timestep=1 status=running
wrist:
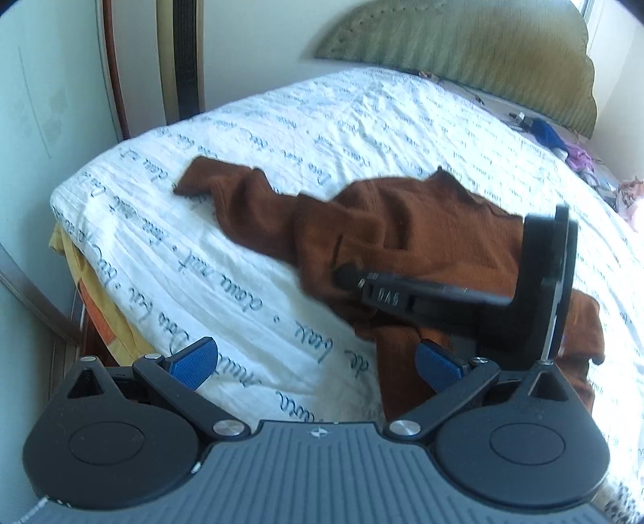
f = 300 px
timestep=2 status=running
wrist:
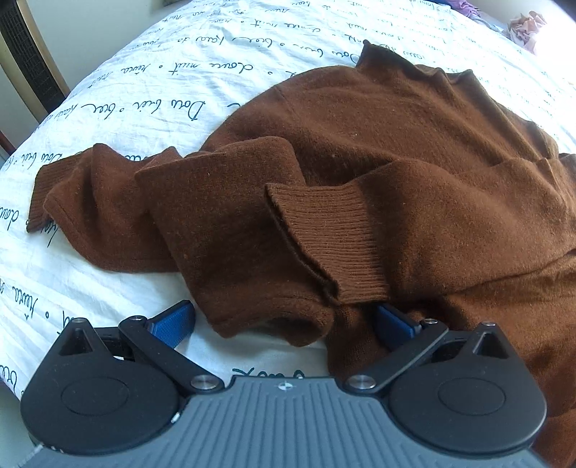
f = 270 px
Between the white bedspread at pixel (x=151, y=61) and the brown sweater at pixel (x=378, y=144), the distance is 27.0 centimetres.
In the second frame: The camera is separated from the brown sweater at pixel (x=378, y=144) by 17.4 centimetres.
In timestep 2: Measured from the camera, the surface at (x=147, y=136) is 19.1 centimetres away.
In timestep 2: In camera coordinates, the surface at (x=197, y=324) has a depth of 13.2 centimetres.
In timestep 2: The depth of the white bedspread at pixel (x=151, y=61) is 23.3 centimetres.
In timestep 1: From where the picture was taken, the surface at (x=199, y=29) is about 57.3 centimetres away.
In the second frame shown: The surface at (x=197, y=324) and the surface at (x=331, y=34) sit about 36.2 centimetres from each other.
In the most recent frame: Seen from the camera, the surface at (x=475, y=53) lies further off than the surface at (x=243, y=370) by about 18.7 centimetres.
